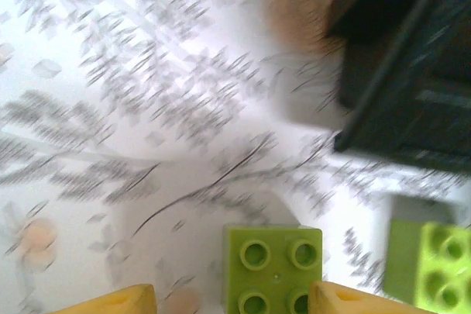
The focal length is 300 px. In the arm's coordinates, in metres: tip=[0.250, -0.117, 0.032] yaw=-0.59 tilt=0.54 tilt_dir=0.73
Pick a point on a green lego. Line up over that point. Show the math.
Green lego: pixel (272, 273)
Going straight down, the gripper lands at: (229, 293)
Gap right in the image ≈ 0.014 m
Gap up in the image ≈ 0.007 m
Image right, in the arm's axes = (cos(yaw), sin(yaw)) = (cos(-0.59), sin(-0.59)) = (0.831, -0.556)
Image up, in the arm's axes = (-sin(yaw), cos(yaw)) = (0.556, 0.831)
Move = gap right * image right + gap up * image up = 0.014 * (0.831, -0.556) + 0.007 * (0.556, 0.831) = (0.016, -0.002) m
New position = tip + move = (0.250, -0.117) + (0.016, -0.002) = (0.266, -0.119) m
Length of the move = sqrt(0.016^2 + (-0.002)^2) = 0.016 m
Already lined up (within 0.02 m)? 0.016 < 0.02, so yes
